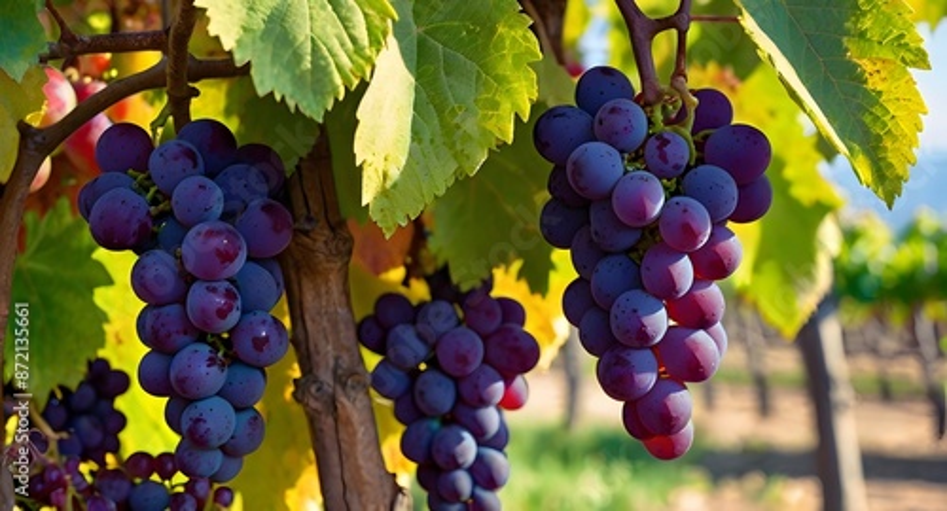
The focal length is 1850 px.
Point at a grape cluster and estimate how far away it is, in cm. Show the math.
Position in the image: (648, 237)
Edge pixels: (618, 70), (660, 457)
Span in the image = √((660 - 618)² + (457 - 70)²) = 389 px
Real span ≈ 13.5 cm
Depth = focal length · real span / span in the image = 1850 · 13.5 / 389 = 64.2 cm
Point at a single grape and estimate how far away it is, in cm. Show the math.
Position in the image: (625, 371)
Edge pixels: (595, 375), (656, 370)
Span in the image = √((656 - 595)² + (375 - 370)²) = 61 px
Real span ≈ 2.1 cm
Depth = focal length · real span / span in the image = 1850 · 2.1 / 61 = 63.7 cm
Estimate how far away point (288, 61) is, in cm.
54.9
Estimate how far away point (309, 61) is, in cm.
55.1
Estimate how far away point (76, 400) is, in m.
0.79
